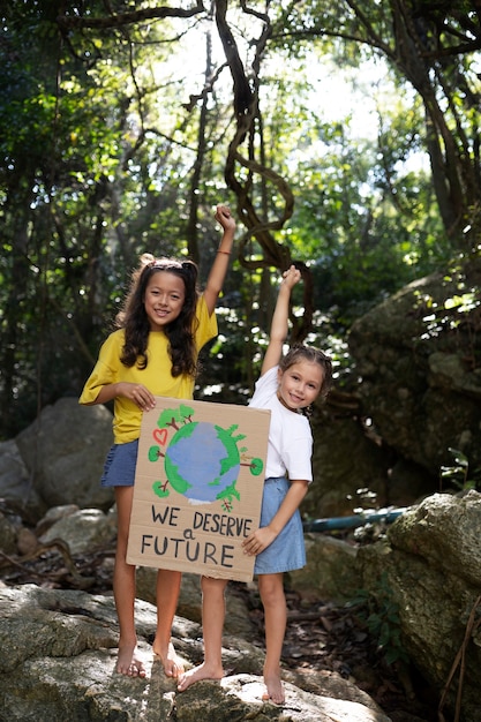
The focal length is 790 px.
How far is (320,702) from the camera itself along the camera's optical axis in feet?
9.11

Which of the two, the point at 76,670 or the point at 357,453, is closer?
the point at 76,670

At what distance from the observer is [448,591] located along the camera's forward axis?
347 centimetres

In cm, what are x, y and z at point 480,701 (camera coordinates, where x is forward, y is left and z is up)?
(329, -100, -142)

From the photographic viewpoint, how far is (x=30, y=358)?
35.9 feet

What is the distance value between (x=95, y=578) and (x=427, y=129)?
20.8ft

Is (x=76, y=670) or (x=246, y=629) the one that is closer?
(x=76, y=670)

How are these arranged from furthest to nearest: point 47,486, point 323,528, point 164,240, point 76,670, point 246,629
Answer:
point 164,240, point 47,486, point 323,528, point 246,629, point 76,670

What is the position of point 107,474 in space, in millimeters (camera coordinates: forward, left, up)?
(2912, 489, -419)

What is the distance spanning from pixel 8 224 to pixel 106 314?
1676mm

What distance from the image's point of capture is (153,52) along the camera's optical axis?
329 inches

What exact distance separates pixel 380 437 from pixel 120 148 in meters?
3.93

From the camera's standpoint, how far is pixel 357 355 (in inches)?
256

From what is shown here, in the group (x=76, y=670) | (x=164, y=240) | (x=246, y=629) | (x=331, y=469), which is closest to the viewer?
(x=76, y=670)

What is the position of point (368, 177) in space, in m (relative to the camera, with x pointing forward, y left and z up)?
(15.45, -2.51, 3.60)

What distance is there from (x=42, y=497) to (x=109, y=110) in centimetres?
425

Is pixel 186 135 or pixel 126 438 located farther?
pixel 186 135

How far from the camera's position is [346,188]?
1298 centimetres

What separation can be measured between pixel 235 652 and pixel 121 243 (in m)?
7.69

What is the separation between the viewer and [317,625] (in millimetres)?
4562

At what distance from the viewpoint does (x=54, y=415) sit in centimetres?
931

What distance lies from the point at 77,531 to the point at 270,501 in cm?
393

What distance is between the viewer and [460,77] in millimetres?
7172
